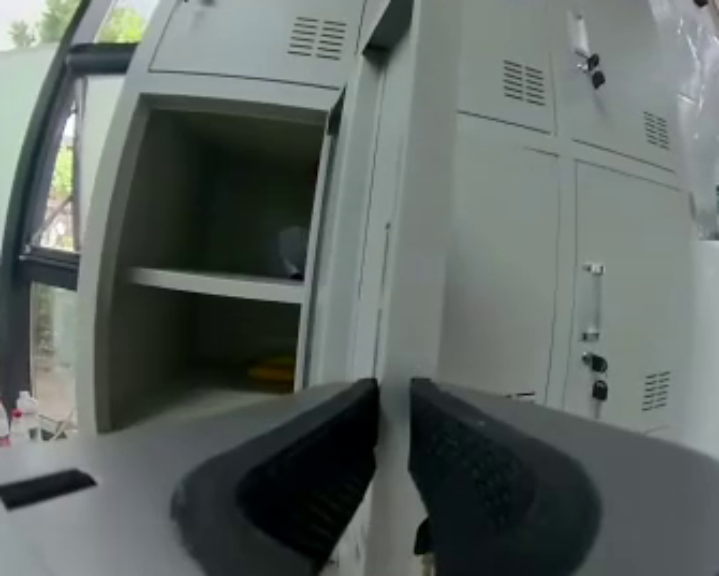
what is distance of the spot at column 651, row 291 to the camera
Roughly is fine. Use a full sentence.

By my estimate, the spot at column 651, row 291 is 39 centimeters from the camera.

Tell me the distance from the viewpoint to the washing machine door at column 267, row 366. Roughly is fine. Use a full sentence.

The camera can't see the washing machine door from here.

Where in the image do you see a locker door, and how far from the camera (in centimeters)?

column 411, row 200, 11 centimeters

